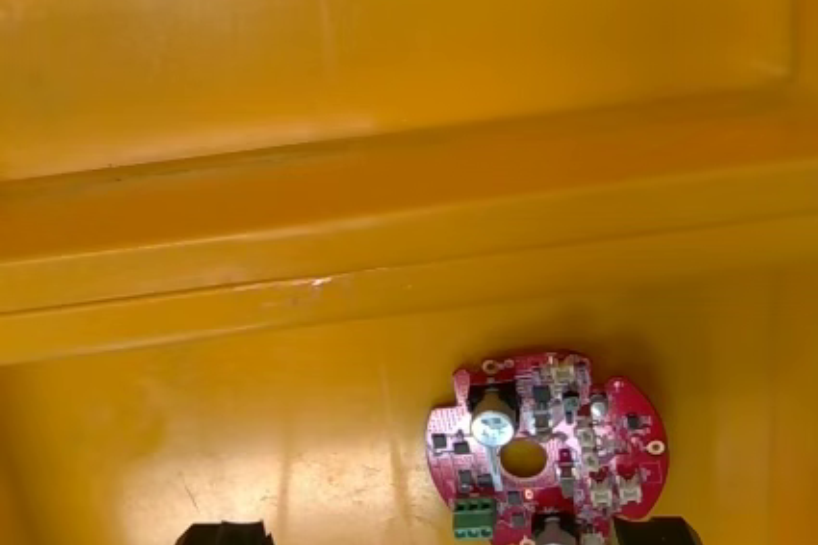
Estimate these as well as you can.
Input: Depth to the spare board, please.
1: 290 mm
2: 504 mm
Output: 1
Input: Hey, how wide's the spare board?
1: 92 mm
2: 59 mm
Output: 1
